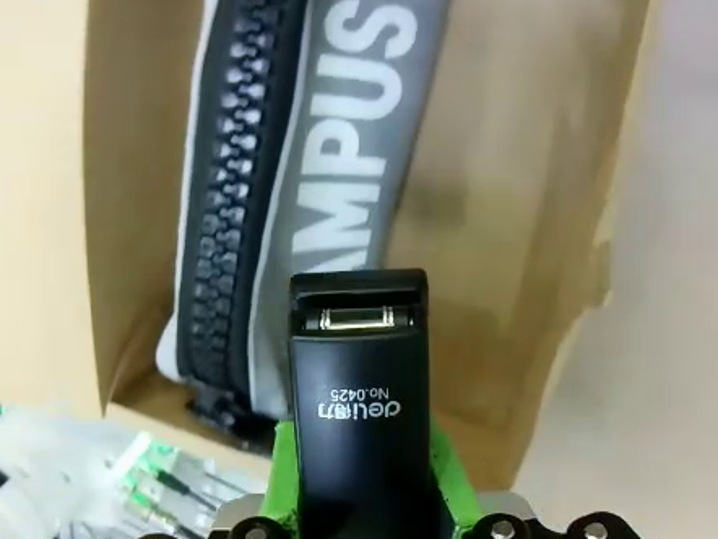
Input: please estimate depth for the surface at (262, 437)
Output: The photo places the surface at (262, 437) at a depth of 24.3 cm.
Input: How far into the scene is the surface at (189, 314), counting from the camera?
Output: The camera sees the surface at (189, 314) at a depth of 20.5 cm.
Input: Quick one: depth of the surface at (700, 211)?
Output: The surface at (700, 211) appears at a camera distance of 23.1 cm.
Input: What's the straight distance from the surface at (142, 327) over to the surface at (350, 427)?
Output: The estimated distance from the surface at (350, 427) to the surface at (142, 327) is 19.2 cm.
Input: how far apart the surface at (700, 211) and the surface at (262, 437)
Output: Between the surface at (700, 211) and the surface at (262, 437), the distance is 21.7 cm.
Input: distance from camera to the surface at (208, 96)?
Output: In camera coordinates, the surface at (208, 96) has a depth of 17.8 cm.
